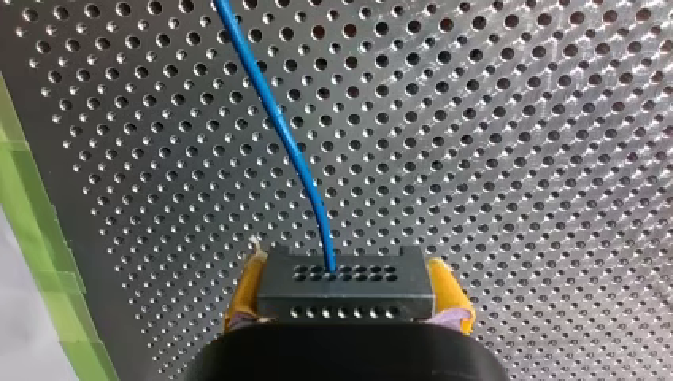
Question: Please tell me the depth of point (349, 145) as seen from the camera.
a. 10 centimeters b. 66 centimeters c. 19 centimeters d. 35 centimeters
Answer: d

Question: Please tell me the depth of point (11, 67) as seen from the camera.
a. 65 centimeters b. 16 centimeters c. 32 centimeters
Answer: c

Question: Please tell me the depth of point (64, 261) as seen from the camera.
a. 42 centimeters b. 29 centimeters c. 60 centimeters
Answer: a

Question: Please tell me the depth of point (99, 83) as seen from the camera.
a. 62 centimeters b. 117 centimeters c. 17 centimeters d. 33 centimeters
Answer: d

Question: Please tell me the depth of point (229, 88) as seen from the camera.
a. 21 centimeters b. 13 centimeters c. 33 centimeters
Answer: c

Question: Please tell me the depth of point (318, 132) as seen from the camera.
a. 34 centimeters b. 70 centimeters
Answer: a

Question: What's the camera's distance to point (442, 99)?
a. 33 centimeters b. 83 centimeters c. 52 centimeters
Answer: a

